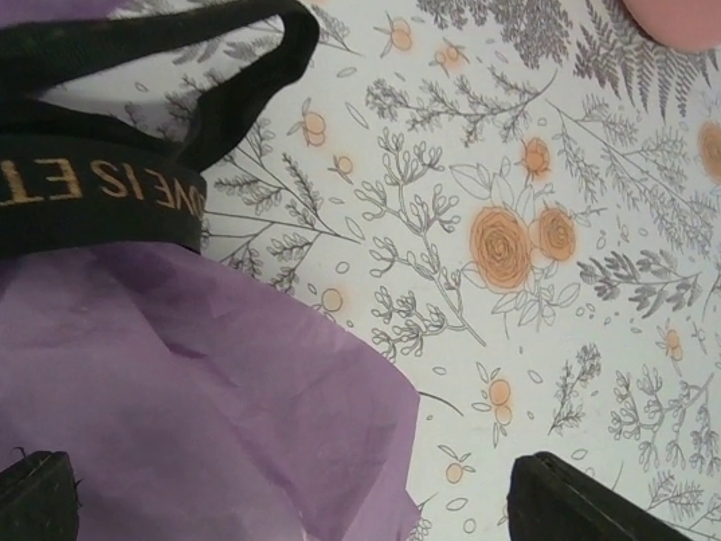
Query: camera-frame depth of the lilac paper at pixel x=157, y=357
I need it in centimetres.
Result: 11.6
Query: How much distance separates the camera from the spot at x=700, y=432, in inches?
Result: 13.7
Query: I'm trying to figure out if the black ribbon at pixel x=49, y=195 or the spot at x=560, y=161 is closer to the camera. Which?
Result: black ribbon at pixel x=49, y=195
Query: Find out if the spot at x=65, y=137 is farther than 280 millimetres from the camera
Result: nope
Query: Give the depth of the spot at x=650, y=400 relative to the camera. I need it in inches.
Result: 12.8
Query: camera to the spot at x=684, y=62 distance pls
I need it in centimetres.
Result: 39.8
